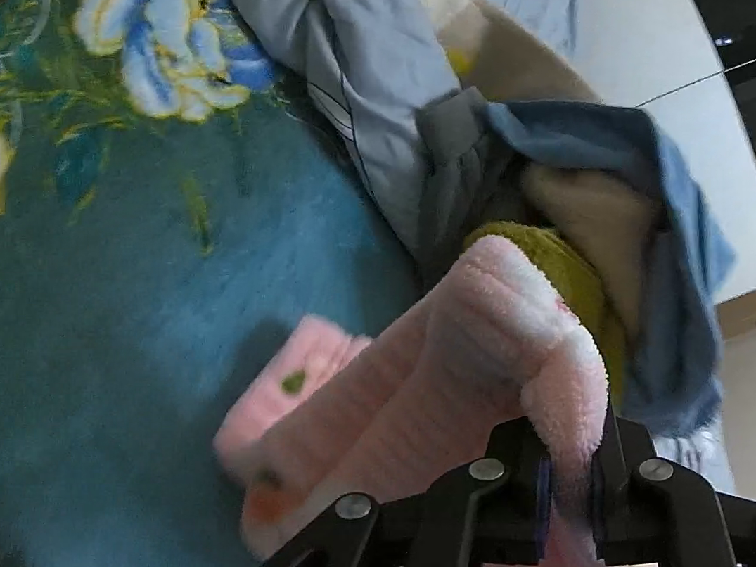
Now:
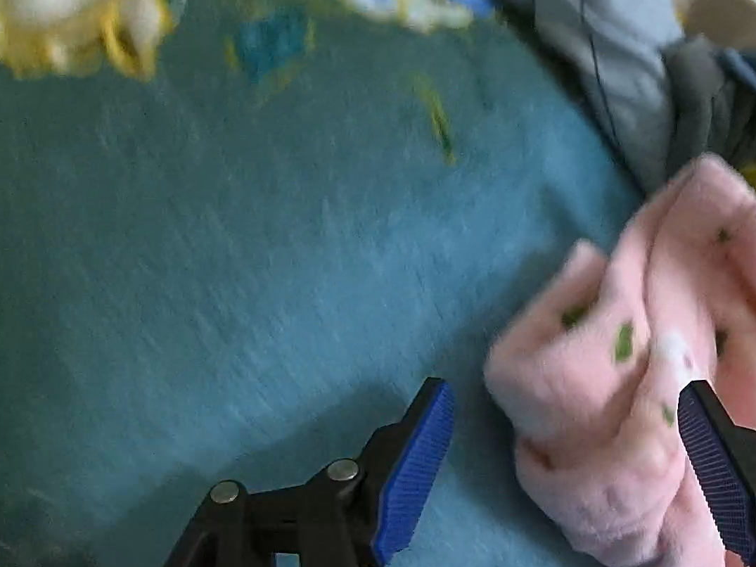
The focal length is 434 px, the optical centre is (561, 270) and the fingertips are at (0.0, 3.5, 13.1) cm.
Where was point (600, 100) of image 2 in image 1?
[359, 163]
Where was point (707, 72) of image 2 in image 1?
[459, 129]
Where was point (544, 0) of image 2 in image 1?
[313, 68]
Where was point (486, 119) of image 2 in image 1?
[243, 203]
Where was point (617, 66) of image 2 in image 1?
[372, 131]
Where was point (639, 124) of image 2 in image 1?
[392, 184]
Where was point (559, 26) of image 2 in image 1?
[324, 94]
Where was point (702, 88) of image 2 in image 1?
[449, 147]
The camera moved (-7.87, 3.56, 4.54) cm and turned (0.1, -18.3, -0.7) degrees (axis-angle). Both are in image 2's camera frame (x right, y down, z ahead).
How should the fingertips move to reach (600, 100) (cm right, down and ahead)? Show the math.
Match in image 1: (359, 163)
Lens distortion: too large to triangulate
Depth by eye ≈ 28.6 cm
Right of the camera ≈ 2.8 cm
Down from the camera ≈ -11.9 cm
Offset = (right, down, depth) − fingertips = (2.8, -11.9, 28.6) − (0.0, 3.5, 13.1) = (2.8, -15.4, 15.5) cm
Between the fingers? no
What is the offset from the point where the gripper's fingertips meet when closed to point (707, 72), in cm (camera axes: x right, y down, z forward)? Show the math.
Match in image 1: (459, 129)
Lens distortion: too large to triangulate
Depth by eye ≈ 27.7 cm
Right of the camera ≈ 10.6 cm
Down from the camera ≈ -14.3 cm
Offset = (right, down, depth) − fingertips = (10.6, -14.3, 27.7) − (0.0, 3.5, 13.1) = (10.6, -17.8, 14.6) cm
Between the fingers? no
